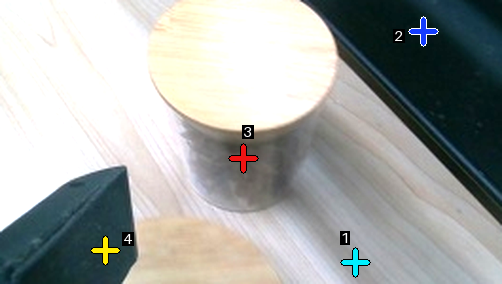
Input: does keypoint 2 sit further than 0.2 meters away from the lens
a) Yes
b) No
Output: a
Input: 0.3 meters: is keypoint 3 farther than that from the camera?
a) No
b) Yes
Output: a
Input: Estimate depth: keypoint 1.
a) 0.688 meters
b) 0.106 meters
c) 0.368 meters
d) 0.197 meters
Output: d
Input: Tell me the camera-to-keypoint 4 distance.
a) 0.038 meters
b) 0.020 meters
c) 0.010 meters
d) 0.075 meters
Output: d
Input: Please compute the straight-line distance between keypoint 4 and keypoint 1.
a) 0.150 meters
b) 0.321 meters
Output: a
